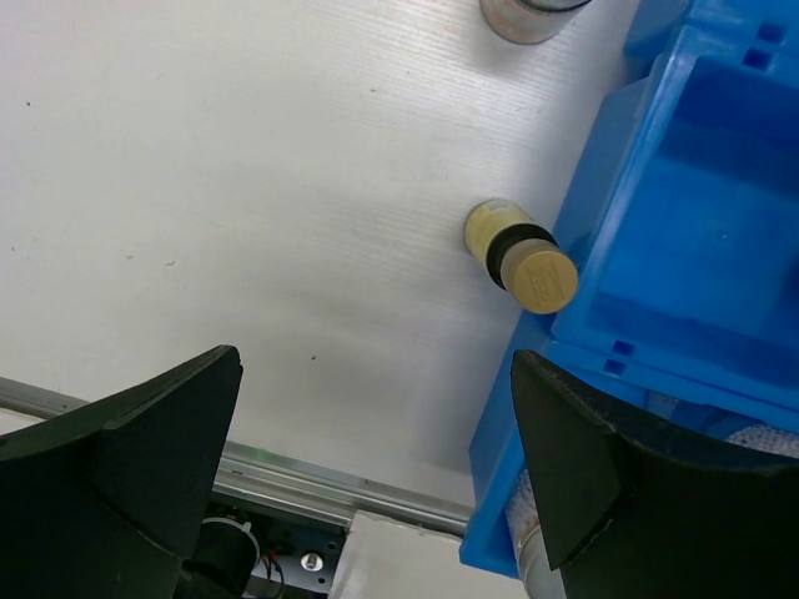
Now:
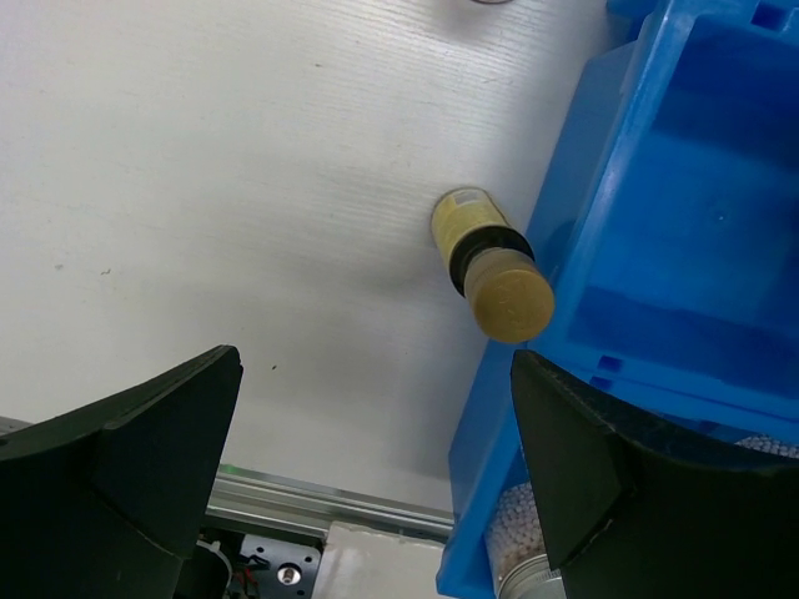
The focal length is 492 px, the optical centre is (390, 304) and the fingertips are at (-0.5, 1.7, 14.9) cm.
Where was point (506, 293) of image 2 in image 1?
[538, 270]
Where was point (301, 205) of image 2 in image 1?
[348, 210]
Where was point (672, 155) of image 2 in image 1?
[679, 180]
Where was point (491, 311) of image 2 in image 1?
[525, 285]
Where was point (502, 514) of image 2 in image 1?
[522, 488]
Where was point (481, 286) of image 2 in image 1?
[516, 265]
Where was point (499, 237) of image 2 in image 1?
[530, 234]
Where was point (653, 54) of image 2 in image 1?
[661, 86]
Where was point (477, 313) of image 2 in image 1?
[513, 287]
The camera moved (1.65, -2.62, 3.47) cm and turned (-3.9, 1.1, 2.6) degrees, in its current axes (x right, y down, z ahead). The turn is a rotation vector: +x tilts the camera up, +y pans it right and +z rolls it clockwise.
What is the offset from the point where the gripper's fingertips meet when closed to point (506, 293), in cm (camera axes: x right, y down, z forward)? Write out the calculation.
Same point in image 1: (538, 270)
Lens distortion: small
Corrected for the turn = (538, 270) rotated by (3.9, -1.1, -2.6) degrees = (526, 230)
Parallax in y = 230 - 293 = -63 px
Pixels from centre = 230 - 304 = -74 px
Depth = (focal length × move down - pixels from centre × move ahead) / parallax = (492 × (-2.62) - (-74) × 3.47) / (-63) = (-1289.04 - (-256.78)) / (-63) = -1032.26 / (-63) = 16.4 cm
Right of the camera = (x - centre x) × depth / focal length = (506 - 390) × 16.4 / 492 = 3.9 cm
Down from the camera = (y - centre y) × depth / focal length = (293 - 304) × 16.4 / 492 = -0.4 cm
From the fingertips = (right, down, depth) - fingertips = (3.9, -0.4, 16.4) - (-0.5, 1.7, 14.9) = (4.4, -2.1, 1.5) cm
Between the fingers? no
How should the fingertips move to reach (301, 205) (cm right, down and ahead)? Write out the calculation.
Same point in image 1: (348, 210)
Lens distortion: small
Corrected for the turn = (348, 210) rotated by (3.9, -1.1, -2.6) degrees = (333, 177)
Parallax in x = 333 - 301 = 32 px
Pixels from centre = 333 - 390 = -57 px
Depth = (focal length × move right - pixels from centre × move ahead) / parallax = (492 × 1.65 - (-57) × 3.47) / 32 = (811.8 - (-197.79)) / 32 = 1009.59 / 32 = 31.5 cm
Right of the camera = (x - centre x) × depth / focal length = (301 - 390) × 31.5 / 492 = -5.7 cm
Down from the camera = (y - centre y) × depth / focal length = (205 - 304) × 31.5 / 492 = -6.3 cm
From the fingertips = (right, down, depth) - fingertips = (-5.7, -6.3, 31.5) - (-0.5, 1.7, 14.9) = (-5.2, -8.0, 16.6) cm
Between the fingers? no
